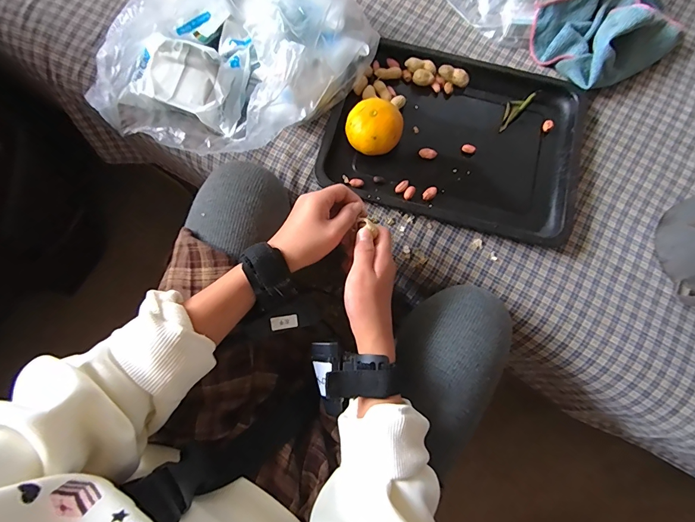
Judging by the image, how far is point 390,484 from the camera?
0.268m

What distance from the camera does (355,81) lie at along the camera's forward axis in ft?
1.488

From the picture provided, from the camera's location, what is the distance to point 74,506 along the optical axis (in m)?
0.193

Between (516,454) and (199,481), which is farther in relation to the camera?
(516,454)

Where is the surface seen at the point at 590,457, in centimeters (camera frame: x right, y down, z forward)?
(49.2, 39.8, 73.8)

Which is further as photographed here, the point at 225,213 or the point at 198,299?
the point at 225,213

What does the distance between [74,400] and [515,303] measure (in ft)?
1.346

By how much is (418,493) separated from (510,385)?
59.5cm

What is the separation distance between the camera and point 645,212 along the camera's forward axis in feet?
1.466

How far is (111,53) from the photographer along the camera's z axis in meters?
0.309

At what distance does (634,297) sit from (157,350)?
49.3cm

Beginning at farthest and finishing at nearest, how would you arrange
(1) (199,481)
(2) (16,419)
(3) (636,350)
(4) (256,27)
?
1. (3) (636,350)
2. (4) (256,27)
3. (1) (199,481)
4. (2) (16,419)

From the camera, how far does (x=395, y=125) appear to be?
1.354 ft

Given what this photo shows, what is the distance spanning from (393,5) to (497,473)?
0.865 metres

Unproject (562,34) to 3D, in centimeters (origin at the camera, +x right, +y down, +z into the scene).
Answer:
(27.7, -29.1, 46.9)

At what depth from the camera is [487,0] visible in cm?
50.1

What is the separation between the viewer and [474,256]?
16.69 inches

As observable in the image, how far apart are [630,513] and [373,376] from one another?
768mm

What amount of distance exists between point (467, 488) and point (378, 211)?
646mm

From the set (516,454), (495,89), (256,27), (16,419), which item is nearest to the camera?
(16,419)

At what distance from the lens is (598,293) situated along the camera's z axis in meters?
0.418

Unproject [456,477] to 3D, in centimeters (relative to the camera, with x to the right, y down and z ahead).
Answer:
(22.7, 44.9, 76.0)

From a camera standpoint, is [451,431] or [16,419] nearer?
[16,419]
